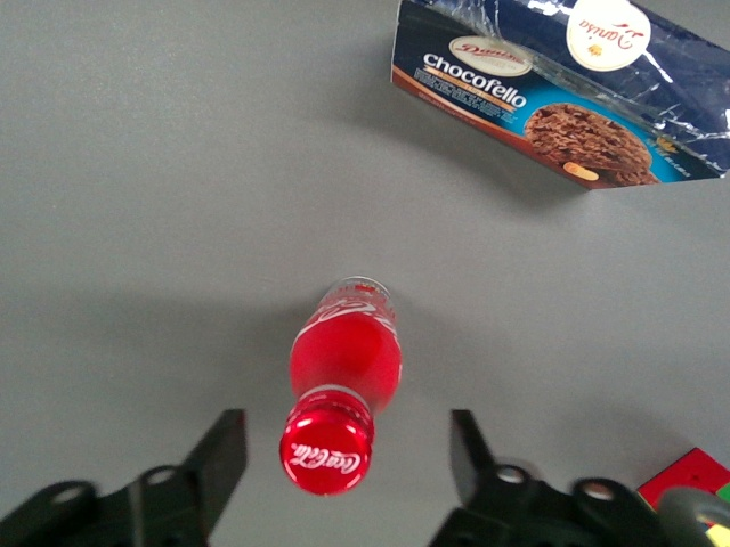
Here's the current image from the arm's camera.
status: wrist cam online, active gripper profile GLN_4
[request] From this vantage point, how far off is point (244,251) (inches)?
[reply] Roughly 12.2in.
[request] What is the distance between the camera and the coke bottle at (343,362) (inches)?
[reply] Roughly 6.4in.
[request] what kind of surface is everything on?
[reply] It's a plain, smooth grey surface.
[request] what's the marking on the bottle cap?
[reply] White Coca-Cola script lettering
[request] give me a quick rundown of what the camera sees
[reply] A red Coca-Cola bottle is in the middle, between two black gripper fingers at the bottom edge. A dark blue Danita-style chocofello box with a chocolate treat pictured on it is at the top right. Part of a red item with green and yellow areas shows in the bottom right corner.
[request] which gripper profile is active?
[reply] The active gripper profile is GLN_4.
